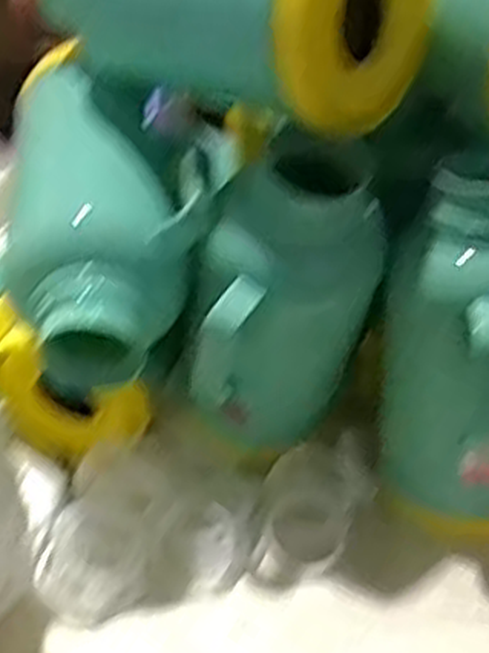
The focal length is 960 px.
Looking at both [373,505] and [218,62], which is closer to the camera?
[218,62]

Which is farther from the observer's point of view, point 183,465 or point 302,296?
point 183,465

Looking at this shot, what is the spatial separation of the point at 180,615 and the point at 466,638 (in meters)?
0.211

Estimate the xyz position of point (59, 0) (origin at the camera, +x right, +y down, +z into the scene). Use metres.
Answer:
(-0.134, -0.233, 0.713)

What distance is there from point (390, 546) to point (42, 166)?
15.88 inches

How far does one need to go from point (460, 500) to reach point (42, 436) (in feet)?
1.135

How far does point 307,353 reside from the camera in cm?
71.3

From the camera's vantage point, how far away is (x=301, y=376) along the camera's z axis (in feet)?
2.395

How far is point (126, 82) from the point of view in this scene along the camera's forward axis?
28.33 inches

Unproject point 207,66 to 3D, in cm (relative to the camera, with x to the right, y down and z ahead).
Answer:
(-2.5, -17.3, 66.1)

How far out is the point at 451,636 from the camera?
683 millimetres

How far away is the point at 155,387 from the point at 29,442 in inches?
4.51

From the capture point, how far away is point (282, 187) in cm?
62.1

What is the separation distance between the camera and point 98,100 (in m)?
0.716

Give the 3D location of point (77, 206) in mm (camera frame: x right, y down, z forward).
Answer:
(-116, -83, 672)

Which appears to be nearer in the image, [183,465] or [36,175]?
[36,175]

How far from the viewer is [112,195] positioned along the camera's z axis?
26.26 inches

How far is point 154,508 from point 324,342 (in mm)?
185

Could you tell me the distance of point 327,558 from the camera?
712 millimetres

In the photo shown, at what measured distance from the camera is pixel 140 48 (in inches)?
27.18

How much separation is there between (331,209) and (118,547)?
0.990 feet
